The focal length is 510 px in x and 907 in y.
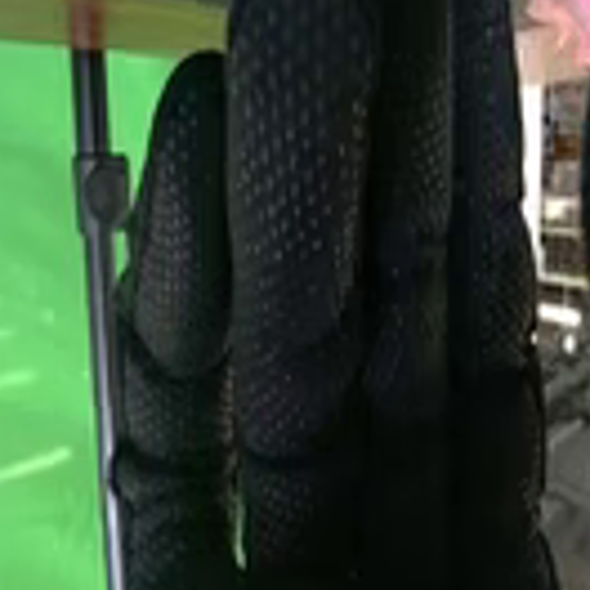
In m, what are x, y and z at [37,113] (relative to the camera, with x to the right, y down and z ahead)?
(-0.502, -0.199, 1.053)

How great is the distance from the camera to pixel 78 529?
3.729 ft

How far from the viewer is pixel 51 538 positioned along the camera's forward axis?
1105 millimetres

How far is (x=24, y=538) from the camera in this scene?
107.5 cm

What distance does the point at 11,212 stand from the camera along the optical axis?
103.5 centimetres

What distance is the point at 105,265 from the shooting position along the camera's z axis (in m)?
0.368

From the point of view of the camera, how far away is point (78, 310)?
1.113 metres

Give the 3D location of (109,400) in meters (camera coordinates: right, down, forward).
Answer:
(-0.130, 0.042, 0.370)

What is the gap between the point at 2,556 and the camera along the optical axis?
41.51 inches

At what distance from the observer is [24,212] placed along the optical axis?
1046mm

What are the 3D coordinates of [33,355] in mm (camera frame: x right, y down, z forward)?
(-522, 70, 1067)

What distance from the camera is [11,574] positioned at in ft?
3.495
